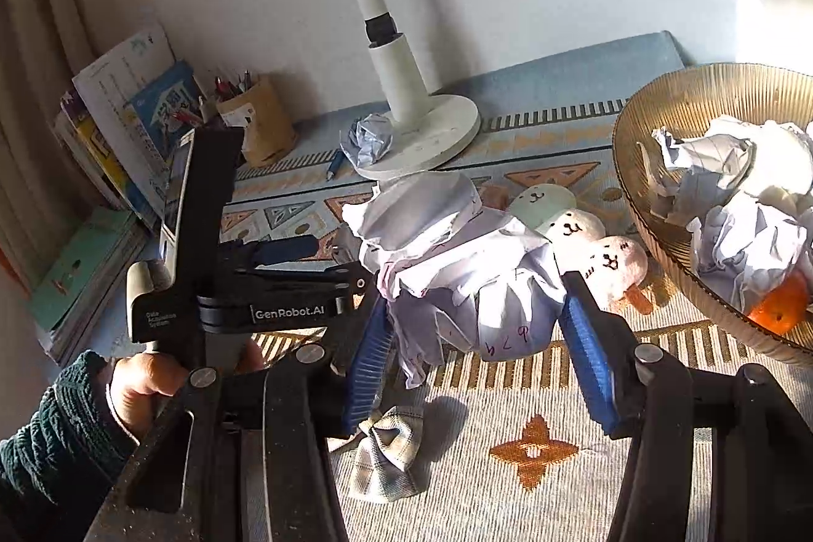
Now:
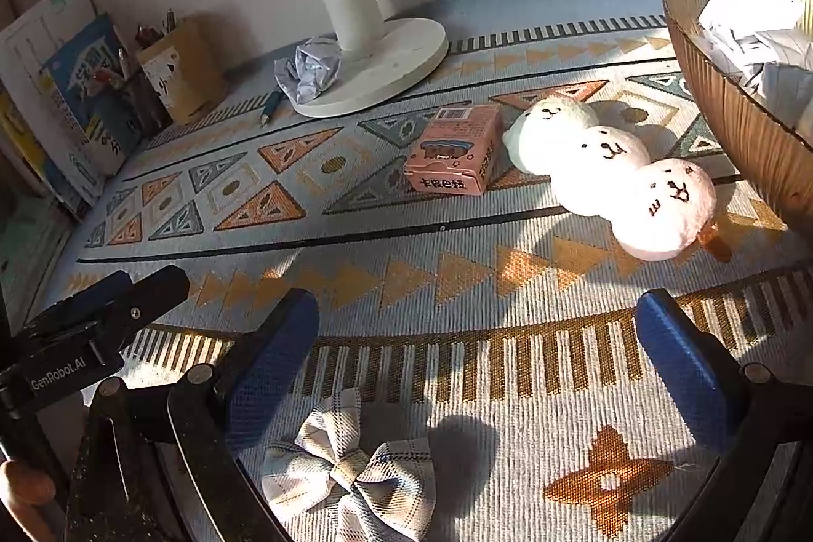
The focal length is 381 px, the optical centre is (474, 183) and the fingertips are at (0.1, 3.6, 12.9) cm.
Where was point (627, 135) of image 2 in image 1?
[588, 216]
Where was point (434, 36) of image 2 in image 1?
[468, 116]
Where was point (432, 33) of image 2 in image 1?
[467, 113]
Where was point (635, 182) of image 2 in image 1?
[580, 252]
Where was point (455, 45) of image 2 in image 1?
[486, 123]
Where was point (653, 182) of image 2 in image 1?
[593, 254]
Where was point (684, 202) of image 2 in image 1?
[613, 270]
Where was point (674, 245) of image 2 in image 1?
[603, 300]
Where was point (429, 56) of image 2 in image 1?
[463, 134]
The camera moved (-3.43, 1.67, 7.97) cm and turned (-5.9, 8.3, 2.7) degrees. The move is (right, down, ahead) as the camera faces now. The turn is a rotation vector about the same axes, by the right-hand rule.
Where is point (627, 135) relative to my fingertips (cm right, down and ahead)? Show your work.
Same point in image 1: (588, 216)
Lens distortion: small
With the camera's turn undone = (588, 216) rotated by (5.9, -8.3, -2.7) degrees = (530, 172)
Disparity in x = 530 - 627 = -97 px
Pixels from centre = 530 - 474 = 56 px
Depth = (focal length * move right - pixels from centre * move ahead) / disparity = (381 * (-3.43) - 56 * 7.97) / (-97) = (-1306.83 - 446.32) / (-97) = -1753.15 / (-97) = 18.1 cm
Right of the camera: about 7.8 cm
Down from the camera: about -2.5 cm
From the fingertips = (right, down, depth) - fingertips = (7.8, -2.5, 18.1) - (0.1, 3.6, 12.9) = (7.7, -6.1, 5.2) cm
Would the fingertips close on that exact spot? no
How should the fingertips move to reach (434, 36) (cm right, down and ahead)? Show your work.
Same point in image 1: (468, 116)
Lens distortion: too large to triangulate
Estimated depth: about 32.1 cm
Right of the camera: about -3.6 cm
Down from the camera: about -13.1 cm
From the fingertips = (right, down, depth) - fingertips = (-3.6, -13.1, 32.1) - (0.1, 3.6, 12.9) = (-3.7, -16.7, 19.2) cm
Would the fingertips close on that exact spot? no
